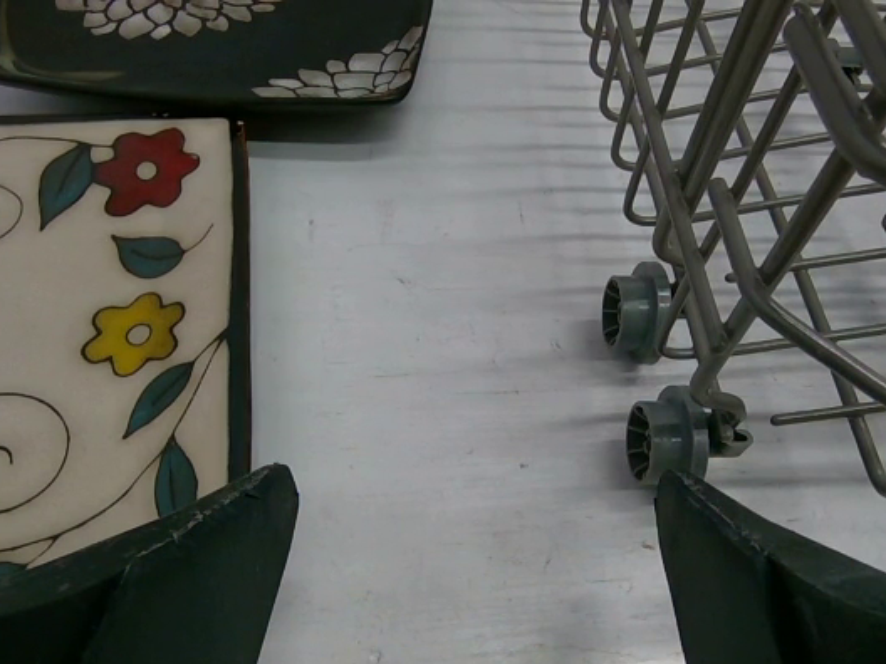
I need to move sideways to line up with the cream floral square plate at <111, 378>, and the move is 4.7 in left.
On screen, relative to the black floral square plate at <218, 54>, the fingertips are lower.
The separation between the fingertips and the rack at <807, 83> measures 4.0 in.
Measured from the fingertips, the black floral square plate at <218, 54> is 10.8 in away.
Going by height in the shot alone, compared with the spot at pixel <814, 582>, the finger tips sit higher.
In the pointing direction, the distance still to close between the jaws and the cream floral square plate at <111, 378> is 2.4 in.
